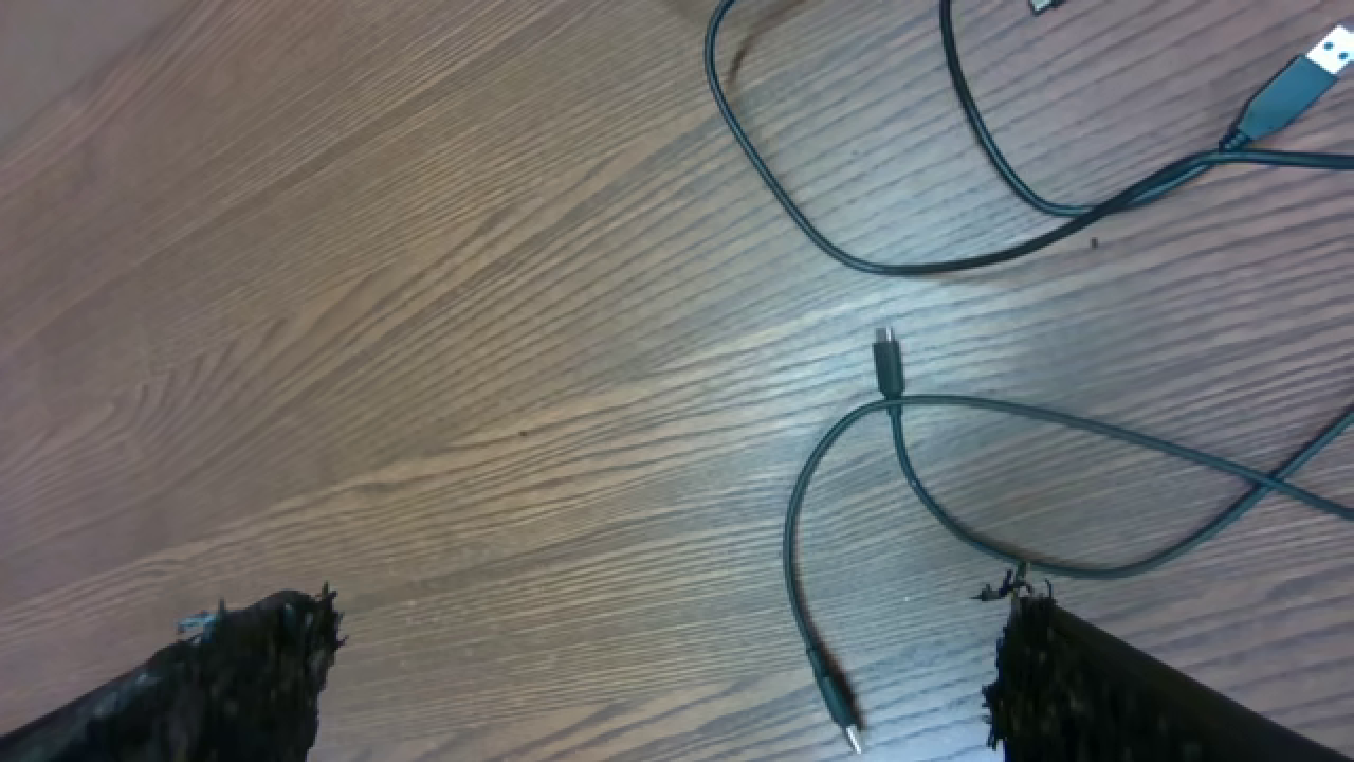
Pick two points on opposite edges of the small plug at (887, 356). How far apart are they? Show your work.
Actual span ≈ 3.2 cm
Edge pixels: (884, 329), (893, 398)
Span in the image = √((893 − 884)² + (398 − 329)²) = 70 px
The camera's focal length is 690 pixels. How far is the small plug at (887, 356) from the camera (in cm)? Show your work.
Depth = focal length × actual span ÷ span in the image = 690 × 3.2 ÷ 70 = 31.5 cm
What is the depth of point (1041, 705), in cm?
8.6
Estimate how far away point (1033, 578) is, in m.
0.300
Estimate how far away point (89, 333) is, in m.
0.531
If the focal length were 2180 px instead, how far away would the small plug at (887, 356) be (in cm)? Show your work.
Depth = focal length × actual span ÷ span in the image = 2180 × 3.2 ÷ 70 = 99.7 cm
